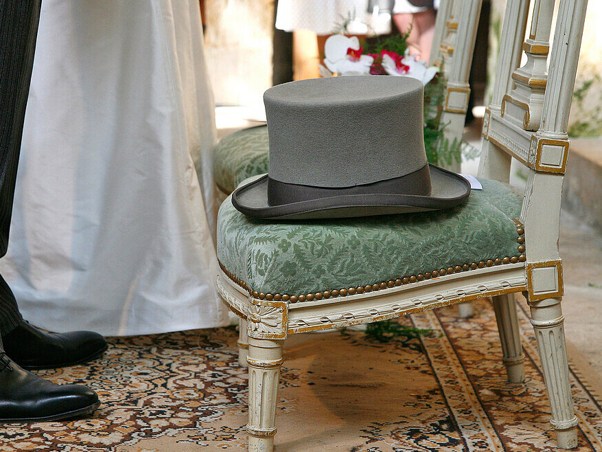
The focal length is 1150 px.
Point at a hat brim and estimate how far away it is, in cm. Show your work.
Pixel: (354, 202)
Endpoints: (234, 205), (470, 191)
Apparent size = sqrt((470 - 234)^2 + (205 - 191)^2) = 236 px
Real size ≈ 29.6 cm
Depth = focal length * real size / apparent size = 1150 * 29.6 / 236 = 144.2 cm
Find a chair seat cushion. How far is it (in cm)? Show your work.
Pixel: (371, 245)
Endpoints: (219, 261), (520, 229)
Apparent size = sqrt((520 - 219)^2 + (261 - 229)^2) = 303 px
Real size ≈ 38.2 cm
Depth = focal length * real size / apparent size = 1150 * 38.2 / 303 = 145.0 cm
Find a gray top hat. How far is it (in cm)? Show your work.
Pixel: (347, 152)
Endpoints: (232, 196), (465, 180)
Apparent size = sqrt((465 - 232)^2 + (196 - 180)^2) = 234 px
Real size ≈ 29.6 cm
Depth = focal length * real size / apparent size = 1150 * 29.6 / 234 = 145.5 cm
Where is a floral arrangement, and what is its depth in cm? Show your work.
Pixel: (403, 66)
Endpoints: (337, 33), (471, 151)
Apparent size = sqrt((471 - 337)^2 + (151 - 33)^2) = 179 px
Real size ≈ 30.4 cm
Depth = focal length * real size / apparent size = 1150 * 30.4 / 179 = 195.3 cm
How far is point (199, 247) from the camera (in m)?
1.88
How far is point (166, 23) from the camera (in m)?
1.82
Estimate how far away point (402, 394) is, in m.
1.68
